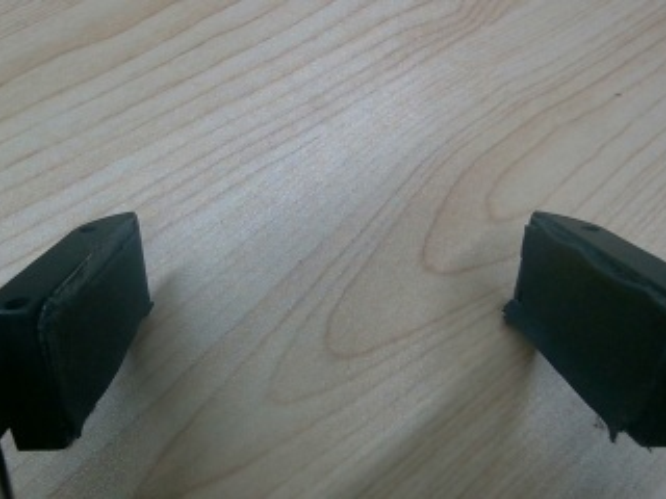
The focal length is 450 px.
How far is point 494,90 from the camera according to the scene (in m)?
0.129

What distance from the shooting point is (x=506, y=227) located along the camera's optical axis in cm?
11.1

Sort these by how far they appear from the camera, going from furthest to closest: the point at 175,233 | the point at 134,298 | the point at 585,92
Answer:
the point at 585,92 → the point at 175,233 → the point at 134,298

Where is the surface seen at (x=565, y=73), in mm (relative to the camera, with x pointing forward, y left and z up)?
(134, -66, 50)

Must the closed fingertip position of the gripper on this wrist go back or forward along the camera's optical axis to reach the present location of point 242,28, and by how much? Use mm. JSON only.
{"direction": "forward", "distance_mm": 21}

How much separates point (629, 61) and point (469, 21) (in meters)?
0.047

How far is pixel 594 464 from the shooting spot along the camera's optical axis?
0.091m

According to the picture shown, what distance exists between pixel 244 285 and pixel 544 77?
10.3 cm

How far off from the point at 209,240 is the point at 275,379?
0.036 meters

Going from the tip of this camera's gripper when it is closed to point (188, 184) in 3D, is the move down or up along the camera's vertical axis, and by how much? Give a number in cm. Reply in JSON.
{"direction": "up", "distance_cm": 2.3}

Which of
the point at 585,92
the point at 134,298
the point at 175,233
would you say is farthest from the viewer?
the point at 585,92

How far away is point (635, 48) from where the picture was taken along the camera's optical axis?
13.9 centimetres

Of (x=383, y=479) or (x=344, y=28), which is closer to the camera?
(x=383, y=479)

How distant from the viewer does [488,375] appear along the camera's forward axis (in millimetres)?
96

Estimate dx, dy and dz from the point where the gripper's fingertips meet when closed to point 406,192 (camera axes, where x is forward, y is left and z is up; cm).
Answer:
(0.1, -1.6, 2.1)

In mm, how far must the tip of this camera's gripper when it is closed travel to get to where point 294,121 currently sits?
43

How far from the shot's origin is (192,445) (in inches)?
3.40

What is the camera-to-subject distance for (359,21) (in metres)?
0.138

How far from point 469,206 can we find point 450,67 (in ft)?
0.151

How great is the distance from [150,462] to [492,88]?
12.6cm

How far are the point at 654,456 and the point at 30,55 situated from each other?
18.3 centimetres

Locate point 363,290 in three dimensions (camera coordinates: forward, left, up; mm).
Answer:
(102, -7, -9)

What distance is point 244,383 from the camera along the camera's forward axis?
0.092m

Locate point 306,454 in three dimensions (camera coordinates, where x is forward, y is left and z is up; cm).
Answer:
(8.8, 0.5, -4.0)

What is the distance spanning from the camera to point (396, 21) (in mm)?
139

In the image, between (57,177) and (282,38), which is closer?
(57,177)

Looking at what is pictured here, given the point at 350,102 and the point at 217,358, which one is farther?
the point at 350,102
